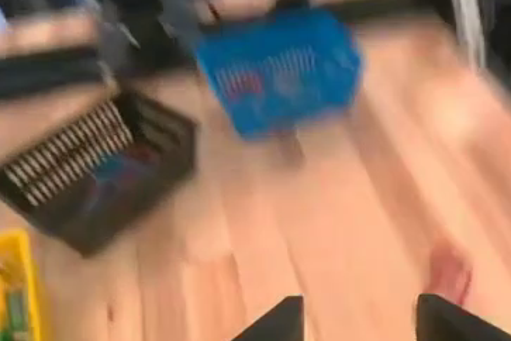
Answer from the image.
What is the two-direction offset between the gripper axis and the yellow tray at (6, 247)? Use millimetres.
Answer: Move 243 millimetres to the left and 66 millimetres down.
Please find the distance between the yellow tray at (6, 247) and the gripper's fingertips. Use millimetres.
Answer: Close to 329 millimetres.
